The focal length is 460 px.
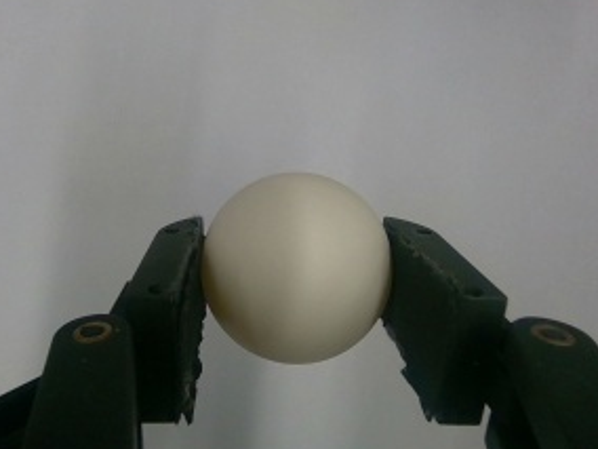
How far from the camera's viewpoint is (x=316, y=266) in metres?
0.076

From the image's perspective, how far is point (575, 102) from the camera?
8.51 inches

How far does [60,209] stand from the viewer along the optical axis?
22.6 centimetres

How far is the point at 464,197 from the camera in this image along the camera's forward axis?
8.38 inches

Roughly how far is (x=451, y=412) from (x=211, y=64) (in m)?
0.206

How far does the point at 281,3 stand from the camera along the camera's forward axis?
0.234 m

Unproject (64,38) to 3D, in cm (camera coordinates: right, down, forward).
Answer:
(-13.0, -10.3, 24.1)

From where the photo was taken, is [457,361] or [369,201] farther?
[369,201]

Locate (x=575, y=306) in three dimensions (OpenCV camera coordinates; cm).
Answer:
(11.5, 3.5, 20.3)

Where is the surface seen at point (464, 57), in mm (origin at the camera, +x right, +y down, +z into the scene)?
(77, -78, 223)

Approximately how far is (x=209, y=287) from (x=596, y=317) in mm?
185

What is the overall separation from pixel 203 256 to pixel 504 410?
55mm

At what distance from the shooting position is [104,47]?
23.8 centimetres

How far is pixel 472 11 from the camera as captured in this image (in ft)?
0.742

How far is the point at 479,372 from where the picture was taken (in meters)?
0.069

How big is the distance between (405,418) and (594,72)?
0.175 metres

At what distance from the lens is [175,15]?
0.238m

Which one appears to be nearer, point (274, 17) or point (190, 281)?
point (190, 281)

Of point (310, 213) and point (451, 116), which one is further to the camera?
point (451, 116)

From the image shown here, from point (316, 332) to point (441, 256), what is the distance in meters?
0.024

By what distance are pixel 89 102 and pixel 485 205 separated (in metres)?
0.203

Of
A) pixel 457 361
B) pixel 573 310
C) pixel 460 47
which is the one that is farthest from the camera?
pixel 460 47

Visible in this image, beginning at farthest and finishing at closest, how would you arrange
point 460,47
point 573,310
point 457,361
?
point 460,47, point 573,310, point 457,361
